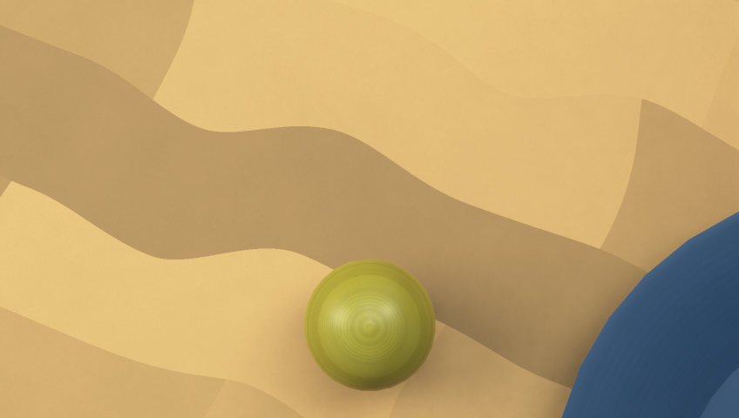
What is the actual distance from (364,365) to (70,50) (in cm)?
12.9

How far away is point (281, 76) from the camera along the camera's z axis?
0.35m

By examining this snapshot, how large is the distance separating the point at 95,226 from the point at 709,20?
18.9 cm

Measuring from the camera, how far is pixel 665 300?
33.0 centimetres

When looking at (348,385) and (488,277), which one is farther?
(488,277)

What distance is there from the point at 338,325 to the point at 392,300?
0.01m

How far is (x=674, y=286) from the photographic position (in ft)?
1.08

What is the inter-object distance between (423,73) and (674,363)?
10.9cm

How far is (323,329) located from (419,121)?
7.2 cm

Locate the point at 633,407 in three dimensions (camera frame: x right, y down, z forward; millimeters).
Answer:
(73, 55, 331)

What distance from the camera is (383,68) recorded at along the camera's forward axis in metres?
0.35

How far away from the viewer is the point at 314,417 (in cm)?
34.3

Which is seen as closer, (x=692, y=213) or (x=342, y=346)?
(x=342, y=346)

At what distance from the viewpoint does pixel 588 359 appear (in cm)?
32.7

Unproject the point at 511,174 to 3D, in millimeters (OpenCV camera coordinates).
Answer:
(41, -10, 347)

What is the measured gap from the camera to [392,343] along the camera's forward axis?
31.0 centimetres

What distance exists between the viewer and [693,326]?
332 mm

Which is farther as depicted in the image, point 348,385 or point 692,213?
point 692,213

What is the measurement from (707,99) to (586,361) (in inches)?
3.39

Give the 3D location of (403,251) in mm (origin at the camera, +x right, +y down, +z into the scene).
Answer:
(10, 12, 346)

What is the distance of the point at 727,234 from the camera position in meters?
0.33
